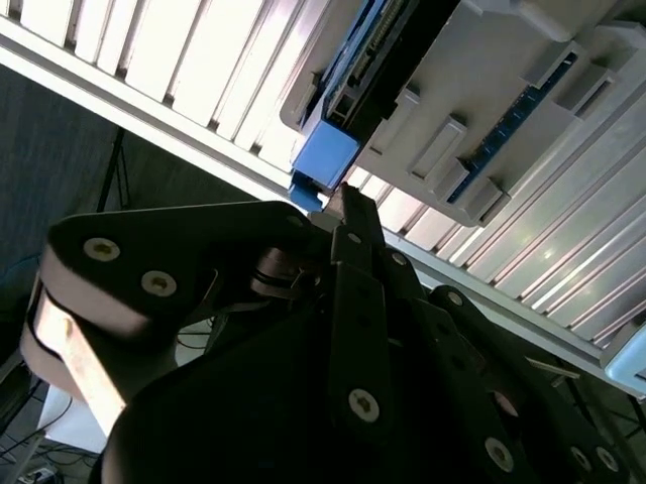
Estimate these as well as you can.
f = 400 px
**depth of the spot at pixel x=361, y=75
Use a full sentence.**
Judging by eye, the spot at pixel x=361, y=75 is 16.6 centimetres from the camera.

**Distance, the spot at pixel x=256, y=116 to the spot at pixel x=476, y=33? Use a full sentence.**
A string stretched from the spot at pixel x=256, y=116 to the spot at pixel x=476, y=33 would measure 17.7 centimetres.

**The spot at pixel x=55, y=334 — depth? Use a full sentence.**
Measured from the camera, the spot at pixel x=55, y=334 is 8.1 centimetres away.

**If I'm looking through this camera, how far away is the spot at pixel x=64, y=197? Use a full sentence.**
The spot at pixel x=64, y=197 appears at a camera distance of 128.4 centimetres.

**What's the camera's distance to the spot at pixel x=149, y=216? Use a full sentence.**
The z-distance from the camera to the spot at pixel x=149, y=216 is 9.3 centimetres.

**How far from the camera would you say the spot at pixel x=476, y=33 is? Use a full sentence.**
Judging by eye, the spot at pixel x=476, y=33 is 28.4 centimetres from the camera.

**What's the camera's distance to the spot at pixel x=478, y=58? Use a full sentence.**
The spot at pixel x=478, y=58 sits 29.3 centimetres from the camera.

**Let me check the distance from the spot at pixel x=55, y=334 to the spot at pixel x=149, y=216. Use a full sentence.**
The estimated distance from the spot at pixel x=149, y=216 to the spot at pixel x=55, y=334 is 3.1 centimetres.

